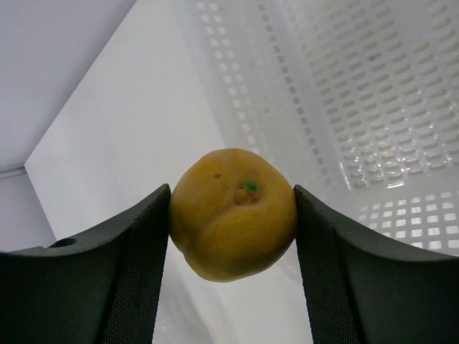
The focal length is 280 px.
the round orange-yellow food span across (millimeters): 55
